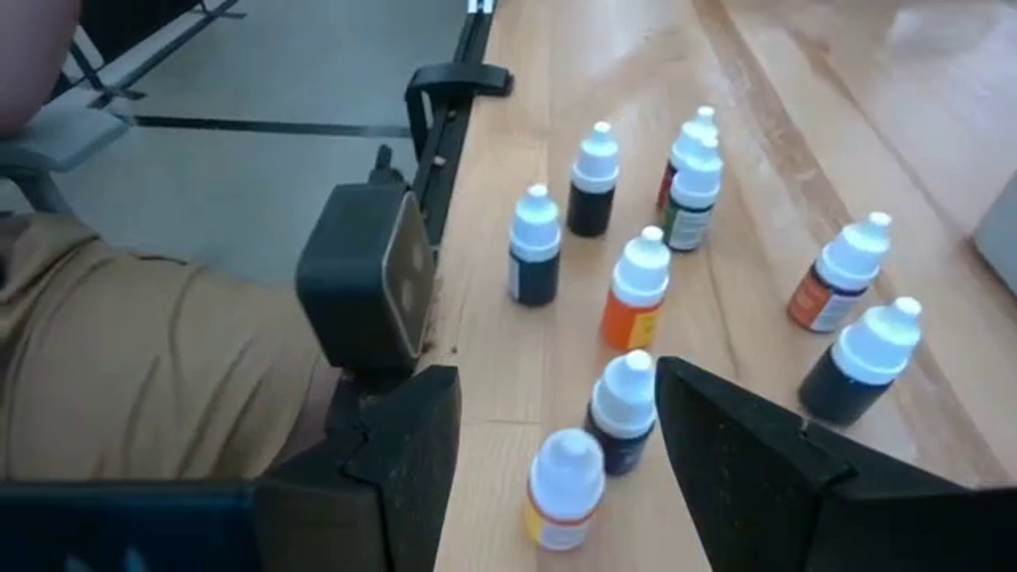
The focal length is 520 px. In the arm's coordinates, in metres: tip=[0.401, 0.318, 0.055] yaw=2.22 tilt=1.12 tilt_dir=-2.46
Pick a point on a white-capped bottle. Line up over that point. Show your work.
White-capped bottle: at (842, 272)
Spot straight below the gripper: (557, 490)
Error right in the image ≈ 0.098 m
Error up in the image ≈ 0.060 m
Image right, in the arm's axes = (cos(yaw), sin(yaw)) = (cos(2.22), sin(2.22)) = (-0.605, 0.797)
Image up, in the arm's axes = (-sin(yaw), cos(yaw)) = (-0.797, -0.605)
Move = error right * image right + error up * image up = 0.098 * (-0.605, 0.797) + 0.060 * (-0.797, -0.605) = (-0.107, 0.042) m
Target = tip + move = (0.401, 0.318) + (-0.107, 0.042) = (0.294, 0.360) m
Distance to move = sqrt((-0.107)^2 + 0.042^2) = 0.115 m
Lined up already (within 0.02 m)? 0.115 >= 0.02, so no
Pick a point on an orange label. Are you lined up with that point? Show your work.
Orange label: at (626, 326)
Spot straight below the gripper: (557, 490)
Error right in the image ≈ 0.026 m
Error up in the image ≈ 0.049 m
Image right, in the arm's axes = (cos(yaw), sin(yaw)) = (cos(2.22), sin(2.22)) = (-0.605, 0.797)
Image up, in the arm's axes = (-sin(yaw), cos(yaw)) = (-0.797, -0.605)
Move = error right * image right + error up * image up = 0.026 * (-0.605, 0.797) + 0.049 * (-0.797, -0.605) = (-0.055, -0.009) m
Target = tip + move = (0.401, 0.318) + (-0.055, -0.009) = (0.346, 0.309) m
Distance to move = sqrt((-0.055)^2 + (-0.009)^2) = 0.056 m
Lined up (within 0.02 m)? 0.056 >= 0.02, so no
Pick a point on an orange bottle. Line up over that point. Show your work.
Orange bottle: at (641, 278)
Spot straight below the gripper: (557, 490)
Error right in the image ≈ 0.028 m
Error up in the image ≈ 0.050 m
Image right, in the arm's axes = (cos(yaw), sin(yaw)) = (cos(2.22), sin(2.22)) = (-0.605, 0.797)
Image up, in the arm's axes = (-sin(yaw), cos(yaw)) = (-0.797, -0.605)
Move = error right * image right + error up * image up = 0.028 * (-0.605, 0.797) + 0.050 * (-0.797, -0.605) = (-0.057, -0.008) m
Target = tip + move = (0.401, 0.318) + (-0.057, -0.008) = (0.344, 0.310) m
Distance to move = sqrt((-0.057)^2 + (-0.008)^2) = 0.058 m
Lined up already (within 0.02 m)? 0.058 >= 0.02, so no
